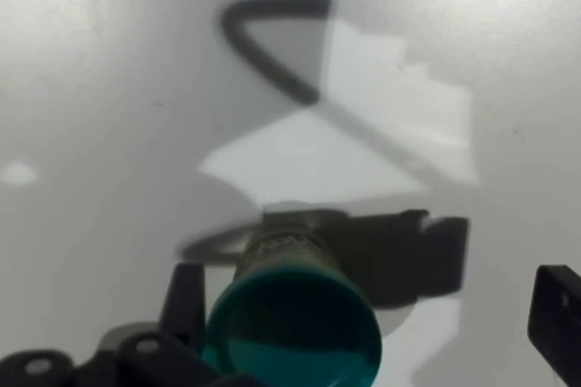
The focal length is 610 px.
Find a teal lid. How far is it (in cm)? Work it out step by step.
Location: (291, 334)
Edge pixels: (221, 295), (377, 370)
Size in the image = sqrt((377 - 221)^2 + (370 - 295)^2) = 173 px
True size ≈ 5.0 cm
Depth = focal length * true size / size in the image = 610 * 5.0 / 173 = 17.6 cm
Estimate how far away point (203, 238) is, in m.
0.224
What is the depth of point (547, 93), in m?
0.204
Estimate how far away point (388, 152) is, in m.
0.212
